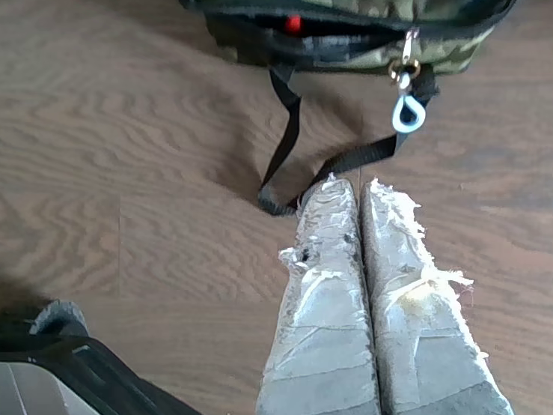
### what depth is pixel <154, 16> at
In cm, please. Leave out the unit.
61.9

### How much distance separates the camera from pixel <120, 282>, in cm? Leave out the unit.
62.2

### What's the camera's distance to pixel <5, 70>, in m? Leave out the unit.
0.640

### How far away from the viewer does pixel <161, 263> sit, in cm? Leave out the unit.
61.6

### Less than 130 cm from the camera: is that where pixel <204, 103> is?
yes

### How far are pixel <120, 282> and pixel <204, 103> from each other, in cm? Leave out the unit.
24.8

